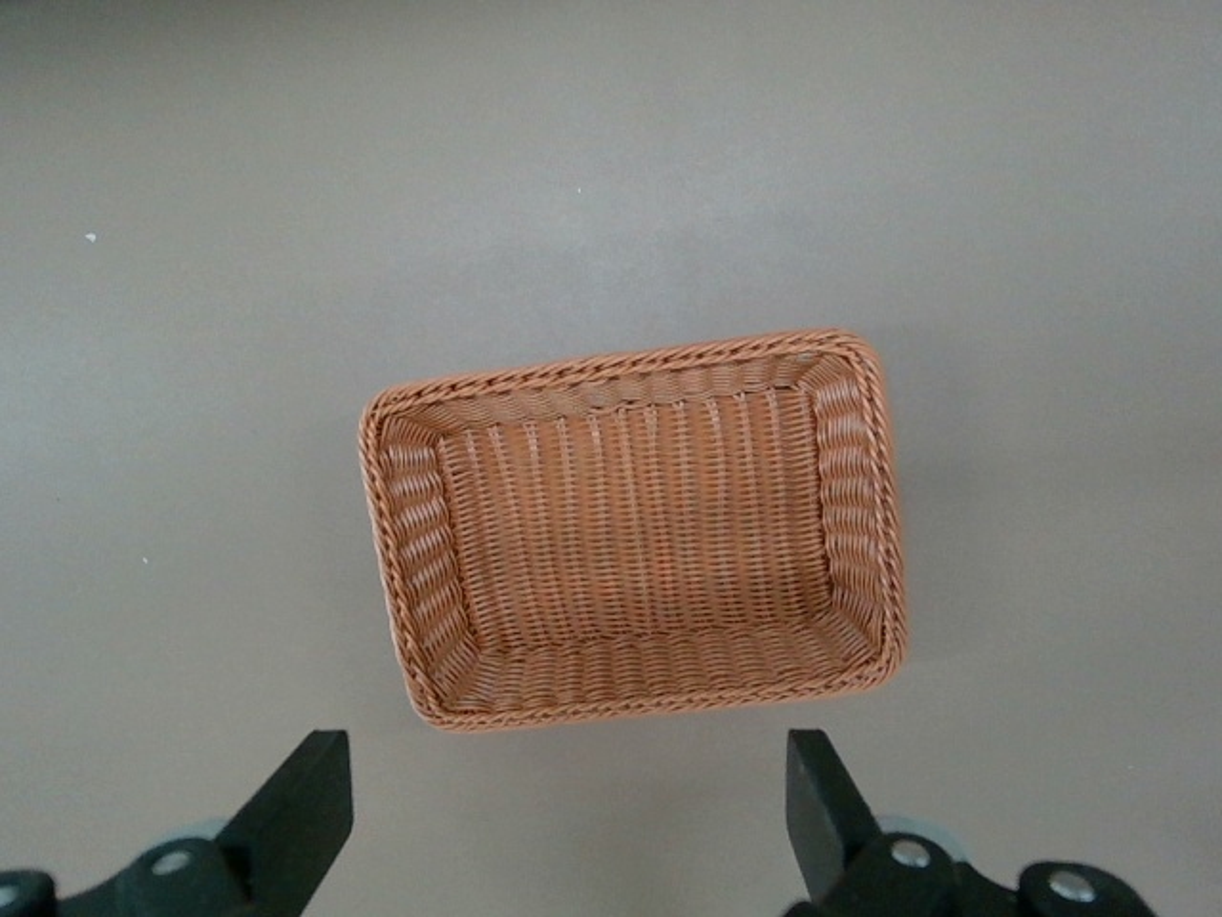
How broad is the brown basket? Use cm. Tell me briefly.
Answer:
In reality, the brown basket is 23.9 cm wide.
How long do you think the brown basket is? Use cm. Tell me briefly.
Answer:
Based on the photo, the length of the brown basket is estimated at 34.1 cm.
